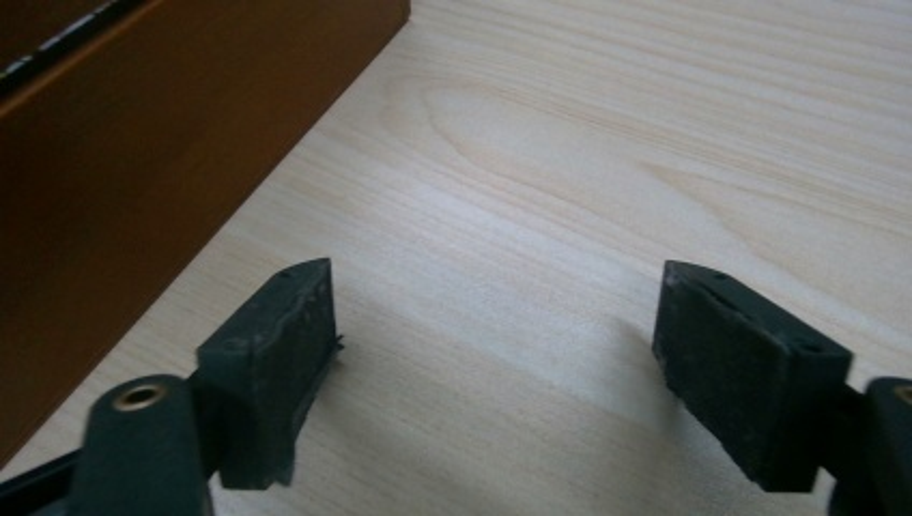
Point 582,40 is 0 millimeters above the table.
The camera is 102 millimeters above the table.
